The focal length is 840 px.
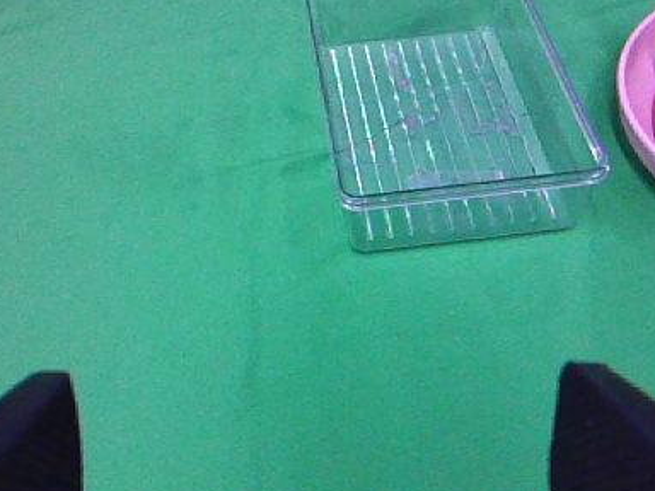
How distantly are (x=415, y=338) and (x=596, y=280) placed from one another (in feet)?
0.325

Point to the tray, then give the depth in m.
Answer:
(452, 96), 0.519 m

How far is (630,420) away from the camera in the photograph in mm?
100

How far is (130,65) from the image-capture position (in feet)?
1.794

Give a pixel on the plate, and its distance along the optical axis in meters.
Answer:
(640, 115), 0.491 meters

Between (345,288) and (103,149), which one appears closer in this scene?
(345,288)

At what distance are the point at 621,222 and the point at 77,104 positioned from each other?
1.087ft

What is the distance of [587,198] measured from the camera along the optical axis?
0.466 metres

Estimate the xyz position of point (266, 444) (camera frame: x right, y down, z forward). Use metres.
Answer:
(-0.027, 0.089, 0.383)

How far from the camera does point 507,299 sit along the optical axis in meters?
0.427

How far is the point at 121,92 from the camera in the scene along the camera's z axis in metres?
0.531

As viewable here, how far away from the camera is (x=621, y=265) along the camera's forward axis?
0.438 meters

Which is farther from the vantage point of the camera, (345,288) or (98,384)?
(345,288)

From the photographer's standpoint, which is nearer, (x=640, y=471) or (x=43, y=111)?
(x=640, y=471)

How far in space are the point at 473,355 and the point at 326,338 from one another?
71 mm

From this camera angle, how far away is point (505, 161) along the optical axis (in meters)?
0.482

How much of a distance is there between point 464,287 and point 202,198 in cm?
15.5

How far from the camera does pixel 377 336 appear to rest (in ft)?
1.363

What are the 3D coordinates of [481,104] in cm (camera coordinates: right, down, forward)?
(9.4, -8.6, 51.2)
